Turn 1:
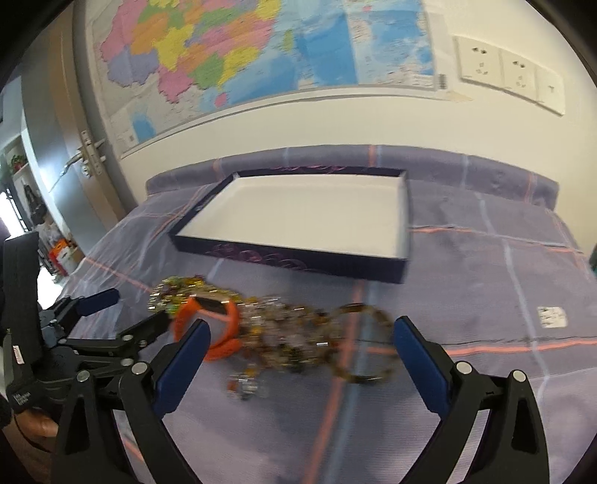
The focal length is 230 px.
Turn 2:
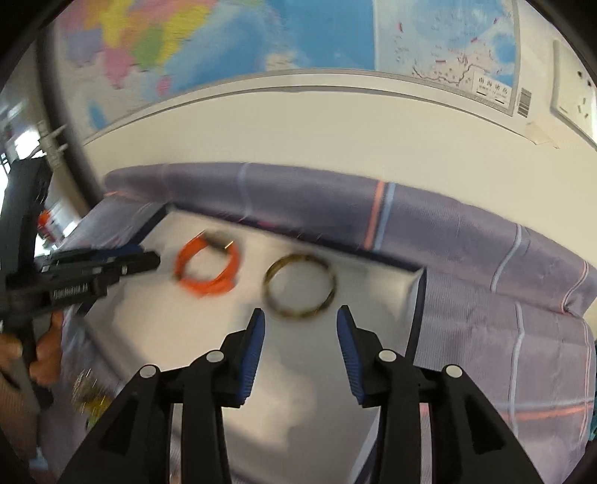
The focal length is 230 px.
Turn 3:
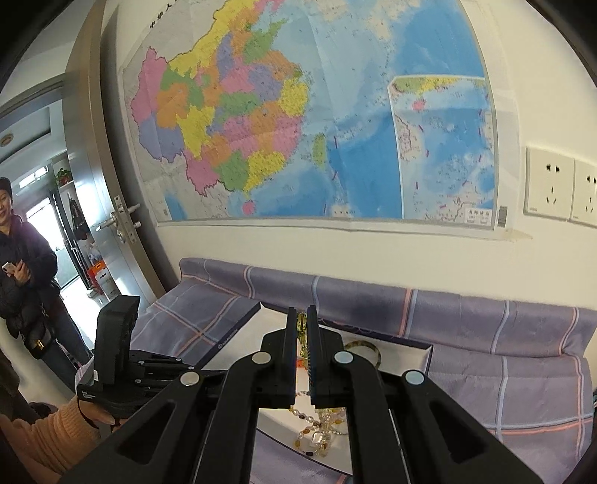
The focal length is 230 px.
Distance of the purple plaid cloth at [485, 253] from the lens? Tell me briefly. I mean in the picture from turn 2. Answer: Close to 0.191 metres.
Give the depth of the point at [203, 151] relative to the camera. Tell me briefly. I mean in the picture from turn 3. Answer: Somewhere near 0.405 metres.
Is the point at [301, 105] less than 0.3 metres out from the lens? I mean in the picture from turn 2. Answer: yes
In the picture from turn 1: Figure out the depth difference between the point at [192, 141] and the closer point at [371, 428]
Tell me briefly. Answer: 0.351 metres, approximately.
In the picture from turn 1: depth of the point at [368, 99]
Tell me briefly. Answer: Roughly 0.305 metres from the viewpoint.
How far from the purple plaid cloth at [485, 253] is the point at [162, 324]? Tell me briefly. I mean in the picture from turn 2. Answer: Somewhere around 0.336 metres.
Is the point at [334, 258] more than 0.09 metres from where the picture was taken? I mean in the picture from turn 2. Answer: yes
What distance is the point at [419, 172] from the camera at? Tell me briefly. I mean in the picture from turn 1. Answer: That's 0.337 metres.
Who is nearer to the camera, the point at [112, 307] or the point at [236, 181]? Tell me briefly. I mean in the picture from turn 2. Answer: The point at [112, 307], it seems.
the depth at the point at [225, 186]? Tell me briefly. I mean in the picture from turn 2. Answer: The depth is 0.280 metres.
